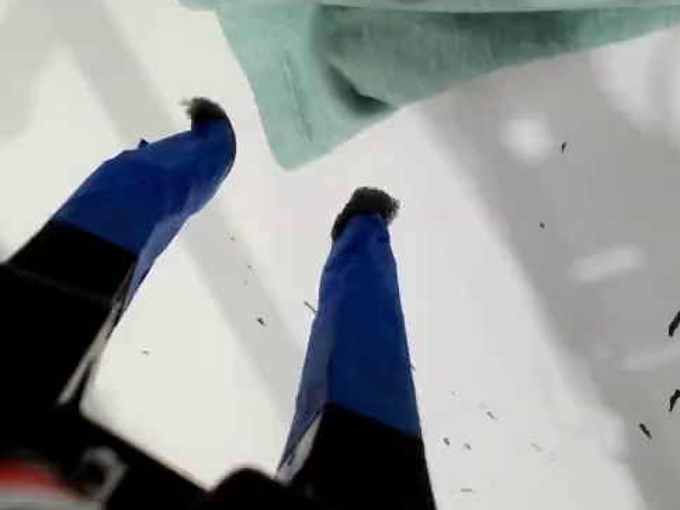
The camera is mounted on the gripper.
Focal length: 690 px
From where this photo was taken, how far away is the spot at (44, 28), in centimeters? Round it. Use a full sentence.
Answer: In this image, the depth of the spot at (44, 28) is roughly 27 cm.
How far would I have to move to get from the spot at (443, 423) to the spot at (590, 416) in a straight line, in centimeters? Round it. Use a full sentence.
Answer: The distance separating the spot at (443, 423) and the spot at (590, 416) is roughly 6 cm.
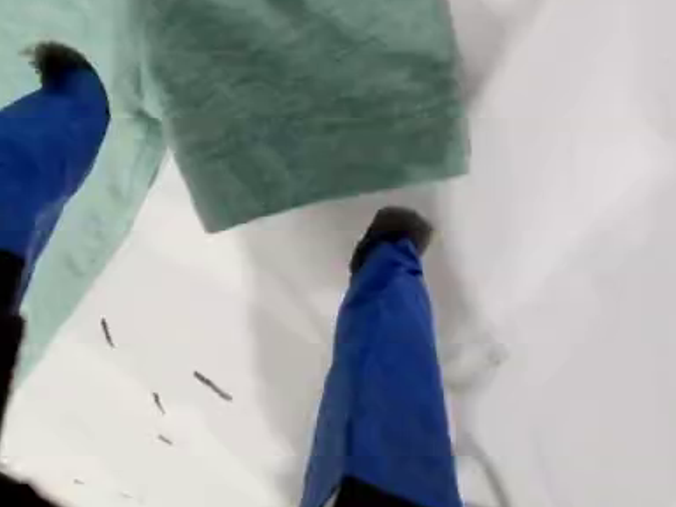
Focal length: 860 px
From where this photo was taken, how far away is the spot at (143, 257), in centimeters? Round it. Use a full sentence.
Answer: In this image, the depth of the spot at (143, 257) is roughly 28 cm.
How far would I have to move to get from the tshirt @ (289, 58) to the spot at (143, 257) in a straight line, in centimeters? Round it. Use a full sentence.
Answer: The distance separating the tshirt @ (289, 58) and the spot at (143, 257) is roughly 10 cm.
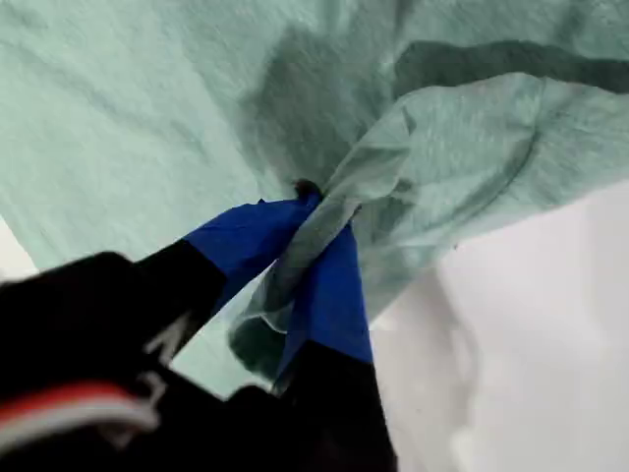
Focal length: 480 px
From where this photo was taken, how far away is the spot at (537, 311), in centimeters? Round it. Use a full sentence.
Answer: In this image, the depth of the spot at (537, 311) is roughly 20 cm.
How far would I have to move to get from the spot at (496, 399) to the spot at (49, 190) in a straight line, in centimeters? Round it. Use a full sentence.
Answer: The distance separating the spot at (496, 399) and the spot at (49, 190) is roughly 27 cm.
